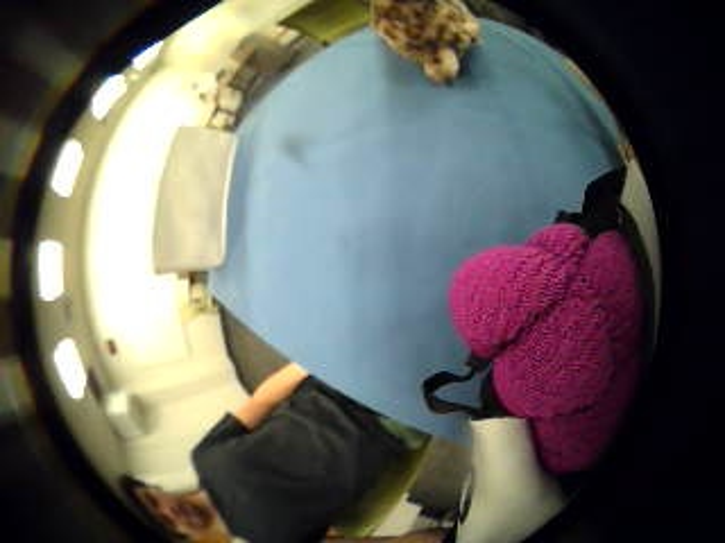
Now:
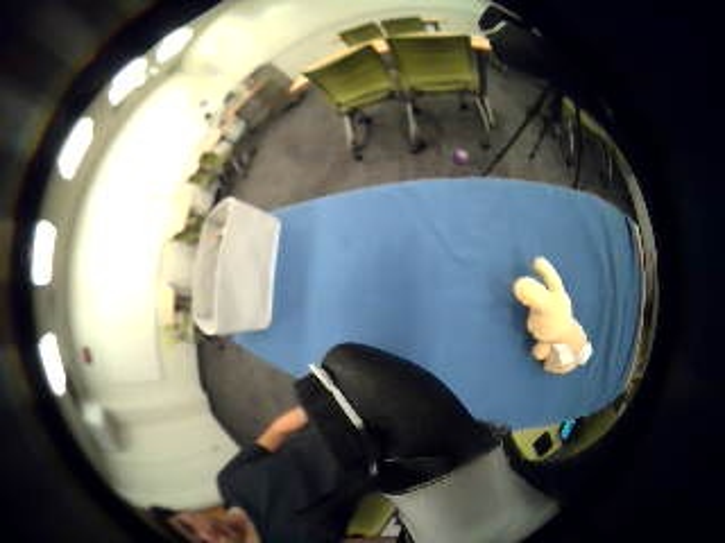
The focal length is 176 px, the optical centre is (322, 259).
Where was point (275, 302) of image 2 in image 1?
[229, 233]
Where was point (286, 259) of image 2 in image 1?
[238, 174]
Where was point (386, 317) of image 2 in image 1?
[351, 195]
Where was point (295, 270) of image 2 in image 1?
[243, 182]
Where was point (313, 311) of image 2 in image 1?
[256, 227]
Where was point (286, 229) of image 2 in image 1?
[241, 143]
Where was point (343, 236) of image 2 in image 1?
[289, 109]
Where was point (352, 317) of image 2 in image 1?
[297, 217]
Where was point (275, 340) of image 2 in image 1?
[230, 285]
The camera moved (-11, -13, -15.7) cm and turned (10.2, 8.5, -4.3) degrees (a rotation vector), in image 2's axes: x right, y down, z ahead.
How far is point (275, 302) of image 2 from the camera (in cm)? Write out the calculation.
In image 1: (229, 233)
Lens distortion: too large to triangulate
Depth ≈ 46.7 cm
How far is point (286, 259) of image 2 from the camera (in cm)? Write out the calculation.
In image 1: (238, 174)
Lens distortion: too large to triangulate
Depth ≈ 47.1 cm
